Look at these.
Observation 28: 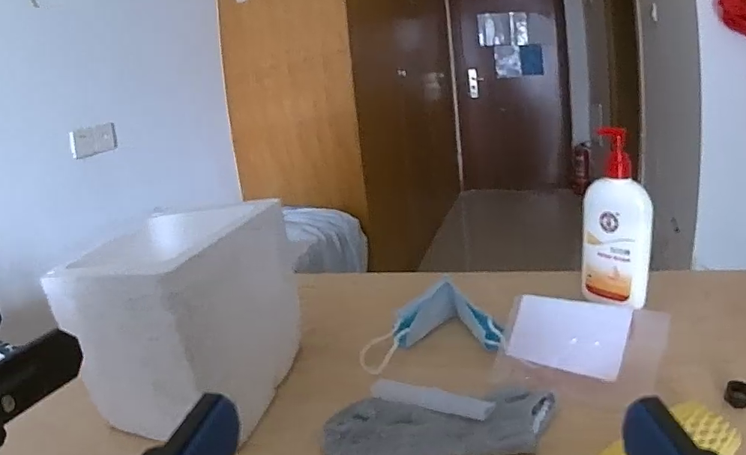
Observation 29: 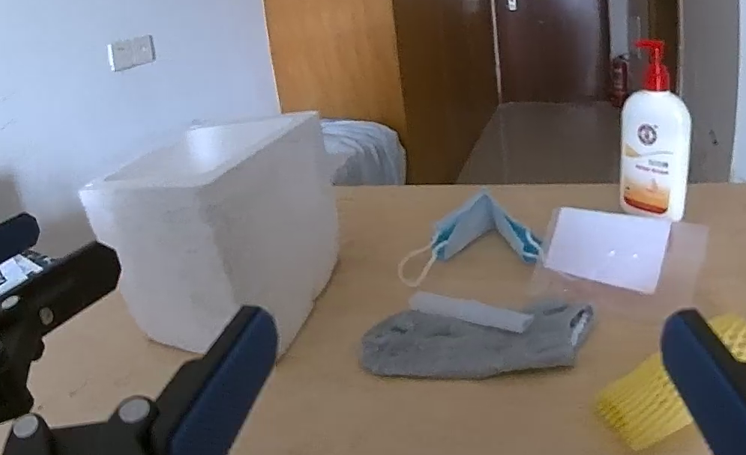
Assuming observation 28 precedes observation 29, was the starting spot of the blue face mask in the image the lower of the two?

Yes.

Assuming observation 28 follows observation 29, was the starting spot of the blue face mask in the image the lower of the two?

No.

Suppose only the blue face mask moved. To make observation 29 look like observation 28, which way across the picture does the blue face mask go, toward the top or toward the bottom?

Toward the bottom.

